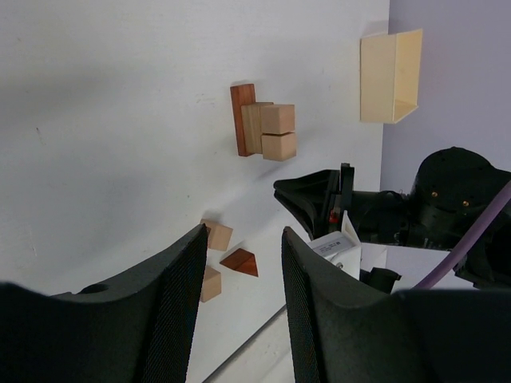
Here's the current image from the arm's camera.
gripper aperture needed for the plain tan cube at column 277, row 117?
I'd say 4.0 cm.
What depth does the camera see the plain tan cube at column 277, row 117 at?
I'd say 35.3 cm.
